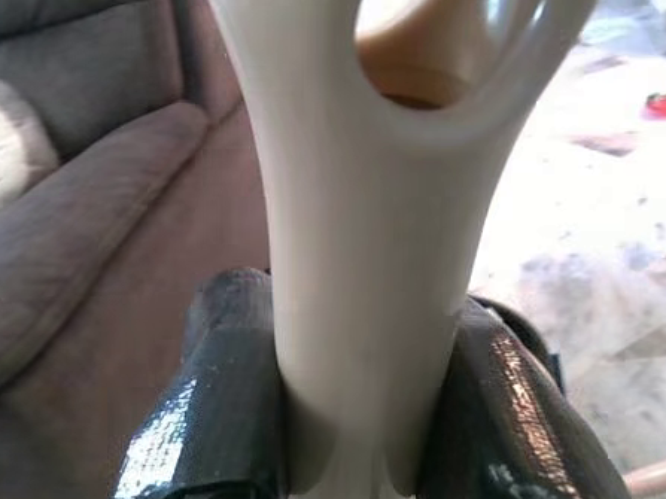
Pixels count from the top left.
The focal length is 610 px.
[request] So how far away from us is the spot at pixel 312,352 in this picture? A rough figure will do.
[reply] 6 cm
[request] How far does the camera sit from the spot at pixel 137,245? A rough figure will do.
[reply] 85 cm
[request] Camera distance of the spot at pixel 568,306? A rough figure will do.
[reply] 117 cm
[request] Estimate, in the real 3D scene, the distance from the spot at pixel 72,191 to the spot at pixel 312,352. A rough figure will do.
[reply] 85 cm
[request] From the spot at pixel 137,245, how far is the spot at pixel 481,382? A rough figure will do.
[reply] 84 cm
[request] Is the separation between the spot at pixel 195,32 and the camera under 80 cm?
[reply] No
